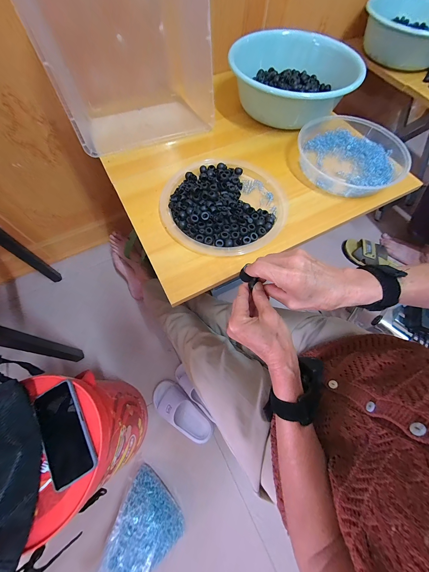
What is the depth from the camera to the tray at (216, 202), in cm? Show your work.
Opposite edges: (159, 208), (288, 208)
Physical span across the line of sight: about 25.1 cm
Span in pixels = 288 - 159 = 129 px
Focal length: about 220 px
Depth = focal length * physical span / span in pixels = 220 * 25.1 / 129 = 42.8 cm
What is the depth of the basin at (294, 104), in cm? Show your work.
Opposite edges: (229, 65), (366, 65)
Physical span across the line of sight: about 33.6 cm
Span in pixels = 366 - 229 = 137 px
Depth = focal length * physical span / span in pixels = 220 * 33.6 / 137 = 54.0 cm
